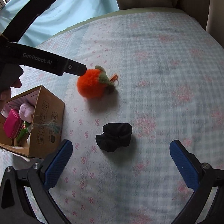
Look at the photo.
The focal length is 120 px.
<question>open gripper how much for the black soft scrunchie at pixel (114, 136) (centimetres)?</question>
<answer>5.3 centimetres.</answer>
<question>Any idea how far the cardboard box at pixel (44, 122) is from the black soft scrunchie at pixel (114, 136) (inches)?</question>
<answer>6.6 inches.</answer>
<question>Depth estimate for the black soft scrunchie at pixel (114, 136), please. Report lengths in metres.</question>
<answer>0.198 metres.</answer>
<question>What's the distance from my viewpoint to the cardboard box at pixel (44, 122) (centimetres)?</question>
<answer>22.3 centimetres.</answer>
